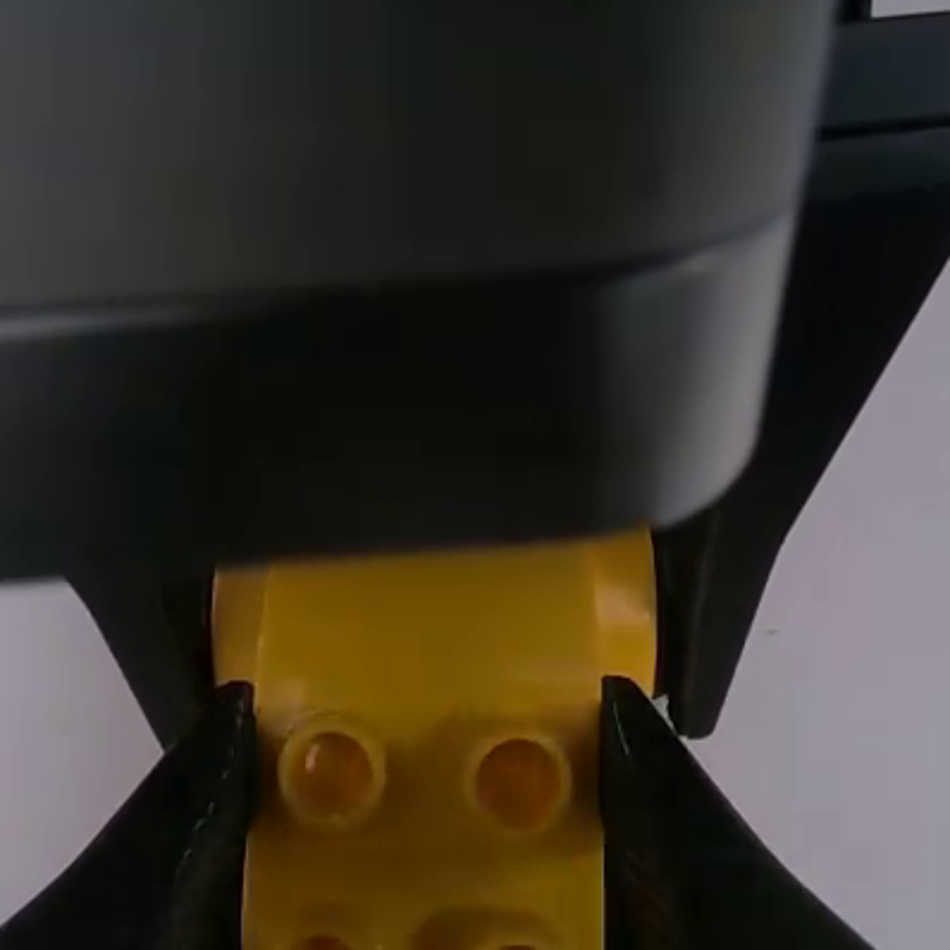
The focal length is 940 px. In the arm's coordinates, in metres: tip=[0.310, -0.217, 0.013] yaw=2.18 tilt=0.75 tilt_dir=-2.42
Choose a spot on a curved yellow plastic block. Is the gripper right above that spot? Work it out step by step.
Curved yellow plastic block: pixel (426, 683)
Going straight down, the gripper lands at: (407, 738)
Gap right in the picture ~ 0.003 m
Gap up in the picture ~ 0.005 m
Picture right, in the arm's axes = (cos(yaw), sin(yaw)) = (cos(2.18), sin(2.18)) = (-0.572, 0.820)
Picture up, in the arm's axes = (-sin(yaw), cos(yaw)) = (-0.820, -0.572)
Move = gap right * picture right + gap up * picture up = 0.003 * (-0.572, 0.820) + 0.005 * (-0.820, -0.572) = (-0.006, 0.000) m
Goal = tip + move = (0.310, -0.217) + (-0.006, 0.000) = (0.304, -0.217) m
Distance to move = sqrt((-0.006)**2 + 0.000**2) = 0.006 m
Lined up (within 0.02 m)? 0.006 < 0.02, so yes
